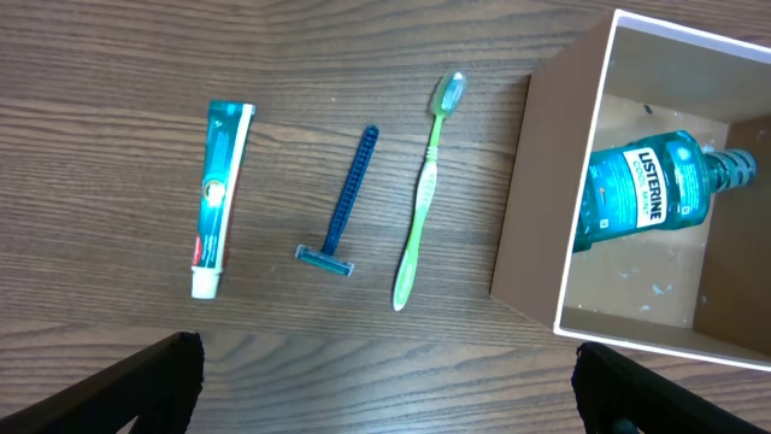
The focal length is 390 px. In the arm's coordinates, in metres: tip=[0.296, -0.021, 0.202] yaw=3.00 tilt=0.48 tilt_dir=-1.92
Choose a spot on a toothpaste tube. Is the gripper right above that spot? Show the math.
Toothpaste tube: at (231, 115)
Going straight down, the gripper lands at: (357, 264)
Gap right in the picture ≈ -0.094 m
Gap up in the picture ≈ 0.111 m
Picture right, in the arm's axes = (cos(yaw), sin(yaw)) = (cos(3.00), sin(3.00)) = (-0.990, 0.141)
Picture up, in the arm's axes = (-sin(yaw), cos(yaw)) = (-0.141, -0.990)
Move = gap right × picture right + gap up × picture up = -0.094 × (-0.990, 0.141) + 0.111 × (-0.141, -0.990) = (0.077, -0.123) m
Target = tip + move = (0.296, -0.021) + (0.077, -0.123) = (0.373, -0.144) m
Distance to move = √(0.077² + (-0.123)²) = 0.145 m
Lined up (within 0.02 m)? 0.145 ≥ 0.02, so no
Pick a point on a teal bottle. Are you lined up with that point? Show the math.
Teal bottle: at (654, 180)
Going straight down, the gripper lands at: (357, 264)
Gap right in the picture ≈ 0.215 m
Gap up in the picture ≈ 0.065 m
Picture right, in the arm's axes = (cos(yaw), sin(yaw)) = (cos(3.00), sin(3.00)) = (-0.990, 0.141)
Picture up, in the arm's axes = (-sin(yaw), cos(yaw)) = (-0.141, -0.990)
Move = gap right × picture right + gap up × picture up = 0.215 × (-0.990, 0.141) + 0.065 × (-0.141, -0.990) = (-0.222, -0.034) m
Target = tip + move = (0.296, -0.021) + (-0.222, -0.034) = (0.074, -0.055) m
Distance to move = √((-0.222)² + (-0.034)²) = 0.225 m
Lined up (within 0.02 m)? 0.225 ≥ 0.02, so no
